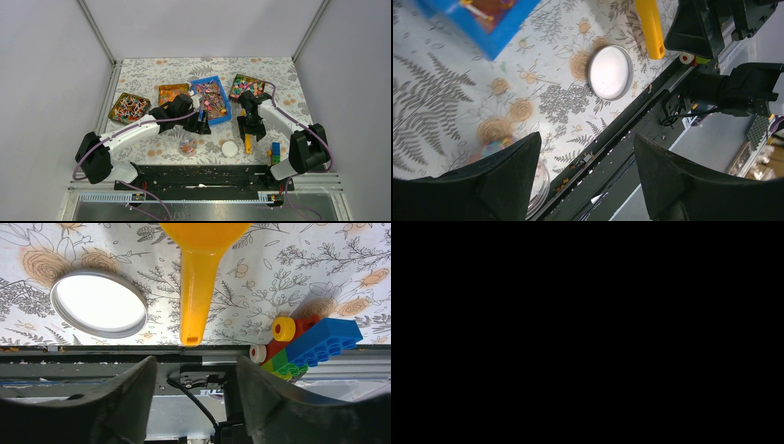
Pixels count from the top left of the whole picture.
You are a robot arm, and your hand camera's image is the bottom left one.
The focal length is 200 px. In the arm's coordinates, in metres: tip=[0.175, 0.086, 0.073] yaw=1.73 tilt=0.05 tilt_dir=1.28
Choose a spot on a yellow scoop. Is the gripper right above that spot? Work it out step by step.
Yellow scoop: pixel (199, 287)
Where the gripper would land: (194, 321)
Error right in the image ≈ 0.004 m
Error up in the image ≈ 0.036 m
Image right, in the arm's axes = (cos(yaw), sin(yaw)) = (cos(1.73), sin(1.73)) = (-0.159, 0.987)
Image up, in the arm's axes = (-sin(yaw), cos(yaw)) = (-0.987, -0.159)
Move = error right × image right + error up × image up = 0.004 × (-0.159, 0.987) + 0.036 × (-0.987, -0.159) = (-0.036, -0.002) m
Goal = tip + move = (0.175, 0.086) + (-0.036, -0.002) = (0.139, 0.084) m
Distance to move = √((-0.036)² + (-0.002)²) = 0.036 m
Lined up (within 0.02 m)? 0.036 ≥ 0.02, so no
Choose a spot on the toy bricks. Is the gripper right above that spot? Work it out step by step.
Toy bricks: pixel (318, 340)
Where the gripper would land: (194, 321)
Error right in the image ≈ 0.111 m
Error up in the image ≈ -0.015 m
Image right, in the arm's axes = (cos(yaw), sin(yaw)) = (cos(1.73), sin(1.73)) = (-0.159, 0.987)
Image up, in the arm's axes = (-sin(yaw), cos(yaw)) = (-0.987, -0.159)
Move = error right × image right + error up × image up = 0.111 × (-0.159, 0.987) + (-0.015) × (-0.987, -0.159) = (-0.003, 0.112) m
Goal = tip + move = (0.175, 0.086) + (-0.003, 0.112) = (0.172, 0.198) m
Distance to move = √((-0.003)² + 0.112²) = 0.112 m
Lined up (within 0.02 m)? 0.112 ≥ 0.02, so no
